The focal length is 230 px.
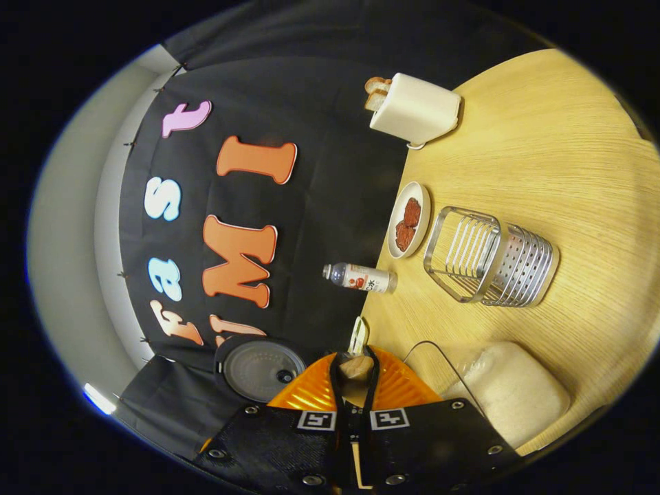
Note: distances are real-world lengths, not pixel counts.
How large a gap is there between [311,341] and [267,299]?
0.302m

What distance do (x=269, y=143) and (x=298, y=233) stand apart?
38.2 centimetres

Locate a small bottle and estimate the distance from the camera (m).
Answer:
[360, 277], 0.528 m

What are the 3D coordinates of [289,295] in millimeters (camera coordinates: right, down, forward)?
(-162, 213, 828)

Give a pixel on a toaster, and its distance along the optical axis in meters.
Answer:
[416, 109], 0.308 meters

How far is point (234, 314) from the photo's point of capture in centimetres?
85.6

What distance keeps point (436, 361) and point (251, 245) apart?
69.6 centimetres

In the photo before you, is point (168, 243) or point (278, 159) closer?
point (278, 159)

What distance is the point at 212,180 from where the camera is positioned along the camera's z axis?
70.1 centimetres

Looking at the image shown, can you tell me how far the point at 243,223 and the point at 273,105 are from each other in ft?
1.673

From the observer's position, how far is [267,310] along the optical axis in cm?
85.0

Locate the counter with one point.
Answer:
(568,158)

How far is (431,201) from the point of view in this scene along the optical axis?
1.462 ft

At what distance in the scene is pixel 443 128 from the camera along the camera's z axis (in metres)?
0.336

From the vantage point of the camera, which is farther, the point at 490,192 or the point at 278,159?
the point at 278,159

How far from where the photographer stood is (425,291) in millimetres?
399

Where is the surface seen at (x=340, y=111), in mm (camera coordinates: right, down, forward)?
(25, -542, 635)

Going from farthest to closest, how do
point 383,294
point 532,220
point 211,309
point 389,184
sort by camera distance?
point 211,309
point 389,184
point 383,294
point 532,220

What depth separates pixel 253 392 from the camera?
37.4 centimetres

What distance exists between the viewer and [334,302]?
2.753ft
